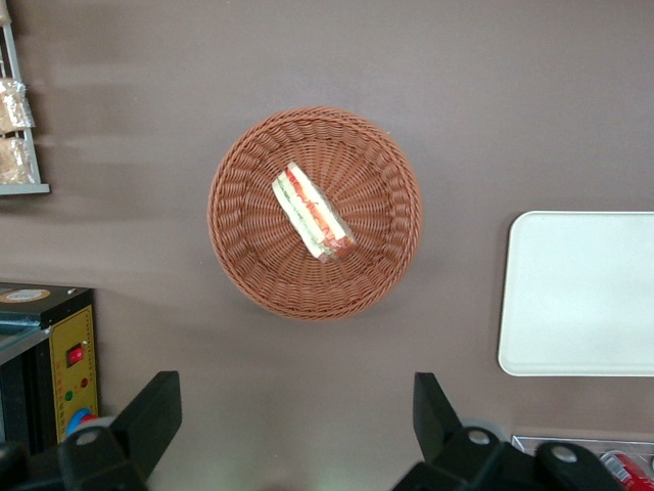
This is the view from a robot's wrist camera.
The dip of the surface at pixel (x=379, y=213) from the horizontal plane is 3 deg.
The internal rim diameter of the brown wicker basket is 275 mm.
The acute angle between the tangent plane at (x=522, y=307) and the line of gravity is 90 deg.
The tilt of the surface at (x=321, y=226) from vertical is 53 deg.
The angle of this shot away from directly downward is 10 deg.
